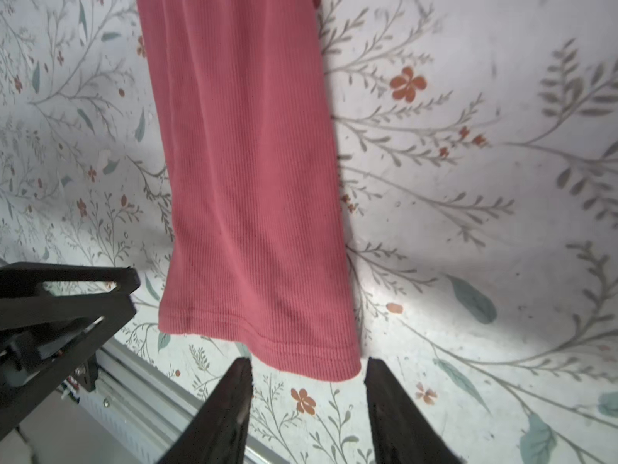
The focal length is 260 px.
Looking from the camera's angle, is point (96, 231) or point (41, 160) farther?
point (41, 160)

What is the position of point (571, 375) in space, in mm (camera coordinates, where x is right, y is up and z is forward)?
(107, -54, 106)

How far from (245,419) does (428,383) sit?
0.10 meters

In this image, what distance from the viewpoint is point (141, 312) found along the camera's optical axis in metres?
0.26

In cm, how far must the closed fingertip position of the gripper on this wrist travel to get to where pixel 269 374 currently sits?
10.7

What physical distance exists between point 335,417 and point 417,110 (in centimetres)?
17.2

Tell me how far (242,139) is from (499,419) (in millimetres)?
183

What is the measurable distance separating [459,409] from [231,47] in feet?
0.69

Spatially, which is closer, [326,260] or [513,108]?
[513,108]

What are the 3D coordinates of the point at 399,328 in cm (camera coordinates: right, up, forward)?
(4.7, -4.7, 13.6)

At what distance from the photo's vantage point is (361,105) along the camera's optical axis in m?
0.12

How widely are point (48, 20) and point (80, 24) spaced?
0.06 meters

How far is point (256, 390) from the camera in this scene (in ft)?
0.65

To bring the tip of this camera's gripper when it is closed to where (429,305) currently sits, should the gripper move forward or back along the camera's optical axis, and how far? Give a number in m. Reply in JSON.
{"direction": "forward", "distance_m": 0.031}

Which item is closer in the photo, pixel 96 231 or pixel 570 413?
pixel 570 413

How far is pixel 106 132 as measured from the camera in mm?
228

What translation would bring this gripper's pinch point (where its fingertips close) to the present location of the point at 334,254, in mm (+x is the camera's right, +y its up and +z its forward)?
(14, 37, 42)

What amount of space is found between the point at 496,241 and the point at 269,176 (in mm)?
112

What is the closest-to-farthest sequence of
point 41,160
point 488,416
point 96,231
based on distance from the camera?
point 488,416, point 96,231, point 41,160

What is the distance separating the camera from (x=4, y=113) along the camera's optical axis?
324mm

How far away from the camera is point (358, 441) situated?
0.16 m

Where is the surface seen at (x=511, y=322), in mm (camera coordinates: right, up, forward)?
(87, -36, 112)

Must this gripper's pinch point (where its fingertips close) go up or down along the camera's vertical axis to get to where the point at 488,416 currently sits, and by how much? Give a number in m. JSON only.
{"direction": "down", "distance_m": 0.033}

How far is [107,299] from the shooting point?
15.1cm

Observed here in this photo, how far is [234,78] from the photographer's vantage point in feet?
0.46

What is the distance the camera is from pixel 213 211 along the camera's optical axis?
16.7 cm

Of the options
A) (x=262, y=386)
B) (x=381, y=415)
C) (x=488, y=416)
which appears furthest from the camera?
(x=262, y=386)
